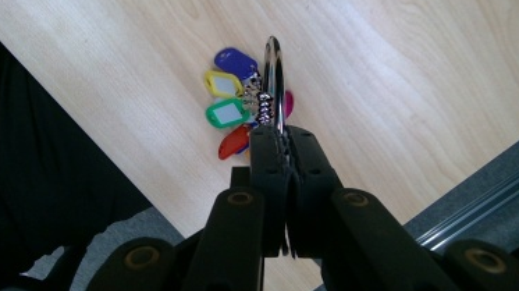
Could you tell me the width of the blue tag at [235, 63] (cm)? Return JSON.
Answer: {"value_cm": 2}
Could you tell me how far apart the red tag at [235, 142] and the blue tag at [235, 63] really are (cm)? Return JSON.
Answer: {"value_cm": 7}
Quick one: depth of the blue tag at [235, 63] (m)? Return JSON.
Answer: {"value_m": 0.25}
